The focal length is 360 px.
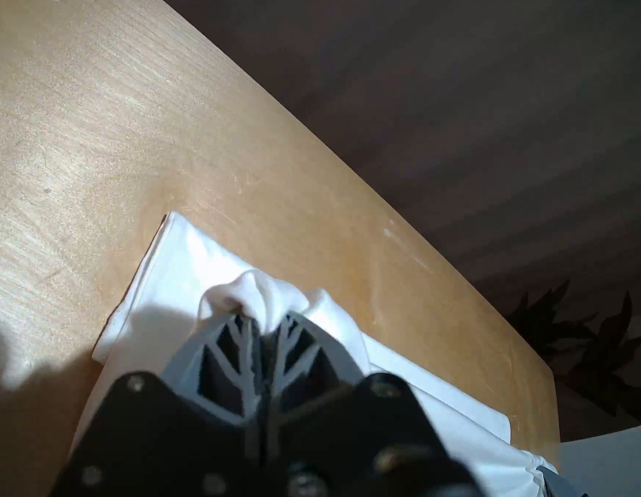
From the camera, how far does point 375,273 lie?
36.0cm

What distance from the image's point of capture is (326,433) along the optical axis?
0.219 ft

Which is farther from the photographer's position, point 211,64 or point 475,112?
point 475,112

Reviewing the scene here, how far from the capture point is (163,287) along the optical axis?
18.4cm

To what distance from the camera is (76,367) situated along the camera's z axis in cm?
14.3

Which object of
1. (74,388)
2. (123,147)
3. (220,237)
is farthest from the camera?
(220,237)

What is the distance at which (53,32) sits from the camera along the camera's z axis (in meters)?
0.173

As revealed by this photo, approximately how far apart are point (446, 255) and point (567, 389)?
649mm

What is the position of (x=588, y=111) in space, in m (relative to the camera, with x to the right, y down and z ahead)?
(0.667, -0.322, 0.818)

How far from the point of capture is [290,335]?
11.0 centimetres

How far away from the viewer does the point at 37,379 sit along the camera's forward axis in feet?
0.426

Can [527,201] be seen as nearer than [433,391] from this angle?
No

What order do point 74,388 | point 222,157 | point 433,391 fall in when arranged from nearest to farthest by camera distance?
point 74,388, point 222,157, point 433,391

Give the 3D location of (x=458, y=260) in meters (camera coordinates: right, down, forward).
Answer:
(0.516, 0.049, 1.367)

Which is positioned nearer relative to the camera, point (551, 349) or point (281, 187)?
point (281, 187)

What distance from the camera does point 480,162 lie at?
99.1cm

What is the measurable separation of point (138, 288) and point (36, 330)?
51mm

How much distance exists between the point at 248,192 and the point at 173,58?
4.74 inches

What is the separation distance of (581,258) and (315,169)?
134.3cm

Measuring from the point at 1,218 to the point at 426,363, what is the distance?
1.230 feet

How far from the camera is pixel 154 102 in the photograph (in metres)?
0.220

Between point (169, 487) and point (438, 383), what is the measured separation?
372mm

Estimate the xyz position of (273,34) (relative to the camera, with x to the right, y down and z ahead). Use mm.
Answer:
(-98, -488, 757)
